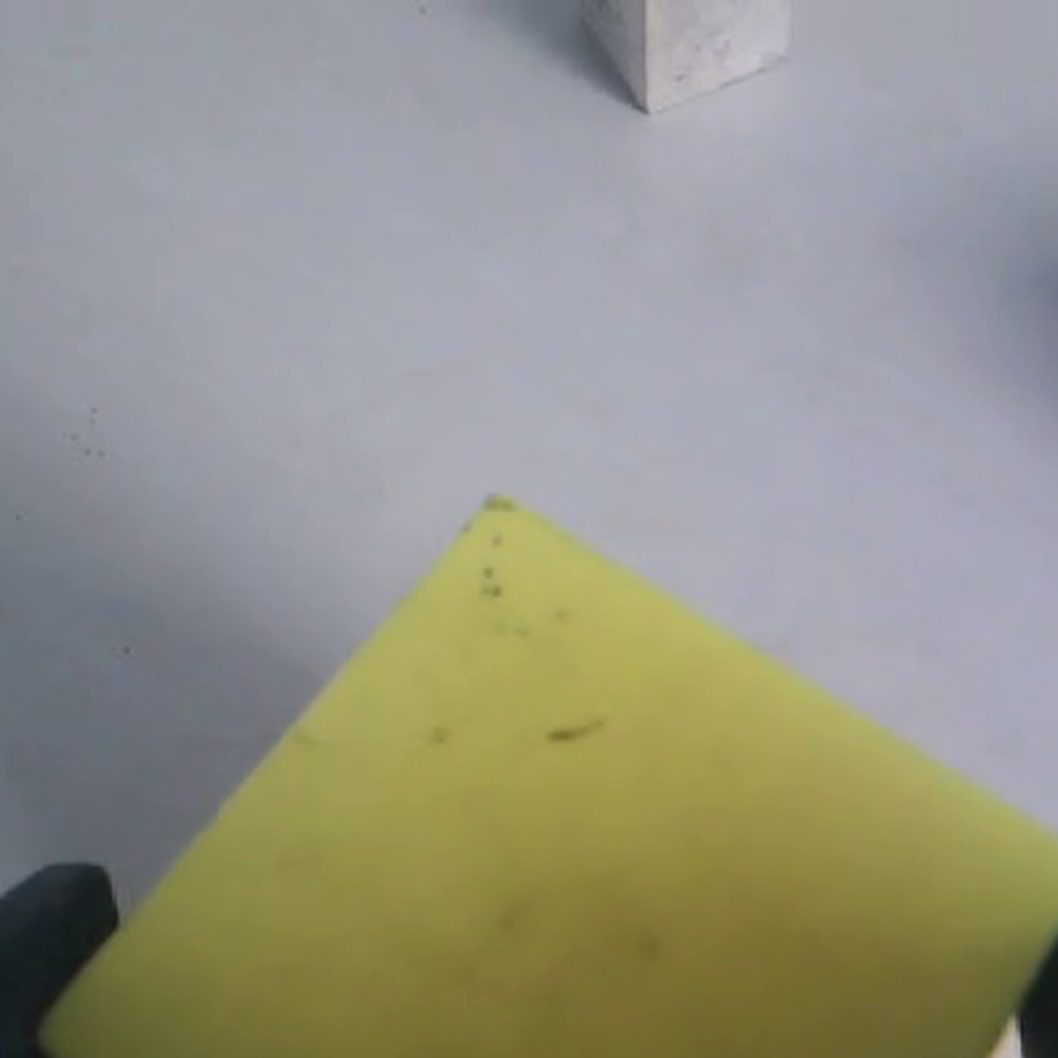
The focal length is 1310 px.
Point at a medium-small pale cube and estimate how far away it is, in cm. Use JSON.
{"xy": [675, 51], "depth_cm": 31.6}
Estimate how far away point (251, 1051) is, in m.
0.10
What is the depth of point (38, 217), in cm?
33.0
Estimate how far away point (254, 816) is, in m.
0.11
